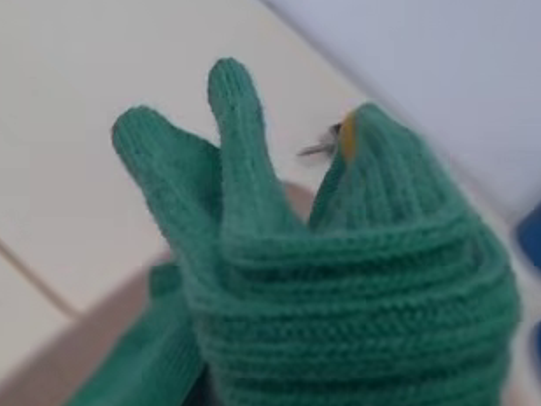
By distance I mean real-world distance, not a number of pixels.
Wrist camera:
The spot at (x=352, y=90) lies at a distance from the spot at (x=396, y=158) of about 574 millimeters.
From the lens, the spot at (x=200, y=151) is about 91 millimeters away.
The estimated distance from the spot at (x=67, y=272) to the spot at (x=275, y=186) is 284 millimeters.
